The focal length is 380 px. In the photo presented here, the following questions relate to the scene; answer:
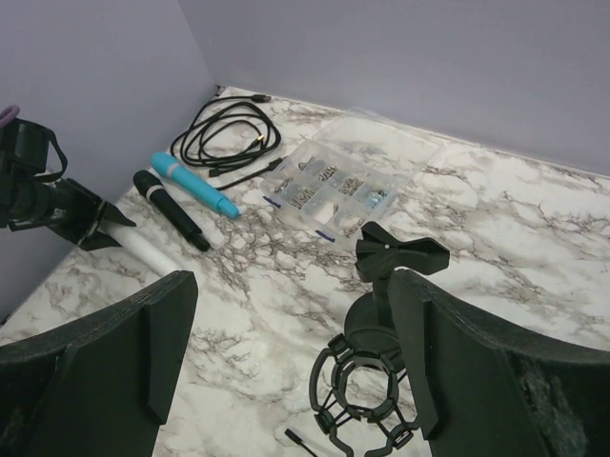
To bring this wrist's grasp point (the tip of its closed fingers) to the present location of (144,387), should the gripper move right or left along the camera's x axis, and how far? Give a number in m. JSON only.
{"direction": "left", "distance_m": 0.038}

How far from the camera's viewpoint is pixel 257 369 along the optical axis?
0.512 m

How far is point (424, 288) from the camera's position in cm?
11.6

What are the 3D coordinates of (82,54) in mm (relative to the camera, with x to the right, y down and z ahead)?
(-387, -302, 635)

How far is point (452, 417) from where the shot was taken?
0.286ft

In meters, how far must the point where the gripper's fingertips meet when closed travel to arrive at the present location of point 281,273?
0.442

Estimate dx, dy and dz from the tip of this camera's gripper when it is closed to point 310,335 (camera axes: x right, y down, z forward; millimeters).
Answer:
(10, 128, 376)

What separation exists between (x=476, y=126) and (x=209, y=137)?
1.712 feet

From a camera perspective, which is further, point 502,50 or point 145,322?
point 502,50

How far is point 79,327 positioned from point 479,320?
0.316 feet

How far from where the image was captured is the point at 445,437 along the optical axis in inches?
3.61

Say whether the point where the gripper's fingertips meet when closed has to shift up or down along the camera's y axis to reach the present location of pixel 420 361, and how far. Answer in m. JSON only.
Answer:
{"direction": "down", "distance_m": 0.019}

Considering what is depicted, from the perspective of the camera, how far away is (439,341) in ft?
0.310

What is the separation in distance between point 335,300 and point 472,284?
19.3 centimetres

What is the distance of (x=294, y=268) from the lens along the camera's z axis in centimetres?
58.8

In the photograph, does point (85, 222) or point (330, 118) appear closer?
point (85, 222)

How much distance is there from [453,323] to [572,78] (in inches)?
22.58

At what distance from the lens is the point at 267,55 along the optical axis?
0.762 m

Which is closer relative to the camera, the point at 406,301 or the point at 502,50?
the point at 406,301

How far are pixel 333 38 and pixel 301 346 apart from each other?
0.515 meters

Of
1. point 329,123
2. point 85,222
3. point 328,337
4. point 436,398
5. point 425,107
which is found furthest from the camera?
point 329,123

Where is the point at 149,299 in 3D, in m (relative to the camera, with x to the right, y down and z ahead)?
(-0.046, 0.020, 0.109)

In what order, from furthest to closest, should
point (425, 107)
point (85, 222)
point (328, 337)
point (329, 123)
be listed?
1. point (329, 123)
2. point (425, 107)
3. point (85, 222)
4. point (328, 337)

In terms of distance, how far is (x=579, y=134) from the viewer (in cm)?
55.7

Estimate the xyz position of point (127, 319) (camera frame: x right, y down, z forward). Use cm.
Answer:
(-4.5, 2.2, 9.4)

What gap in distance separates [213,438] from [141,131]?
61.0 cm

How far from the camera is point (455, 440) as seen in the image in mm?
86
